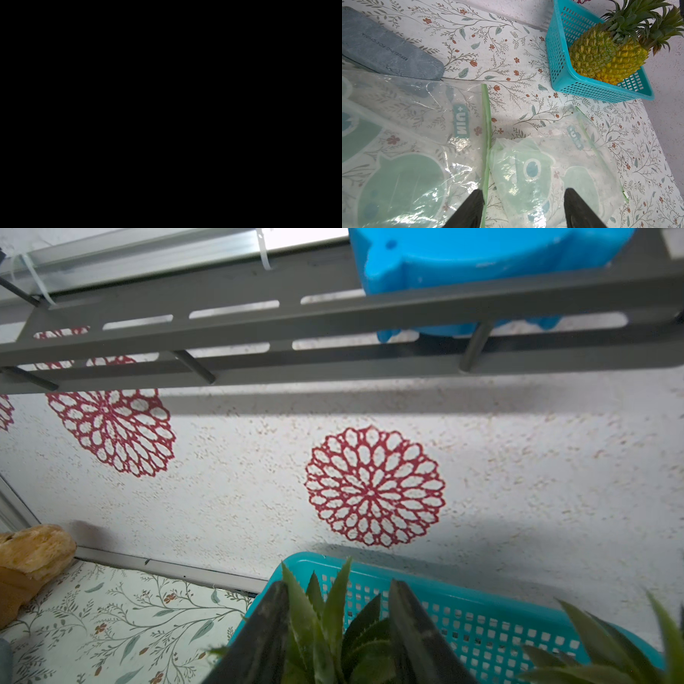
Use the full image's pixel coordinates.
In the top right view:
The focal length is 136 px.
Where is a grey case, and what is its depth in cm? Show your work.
Pixel: (384, 51)
Edge pixels: (373, 71), (396, 34)
Span in pixels = sqrt((396 - 373)**2 + (71 - 34)**2) = 44 px
Real span ~ 7.3 cm
Distance from the camera = focal length * real span / span in pixels = 136 * 7.3 / 44 = 22.6 cm
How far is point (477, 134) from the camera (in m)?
0.263
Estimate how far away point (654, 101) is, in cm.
62.8
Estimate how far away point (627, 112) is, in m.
0.498
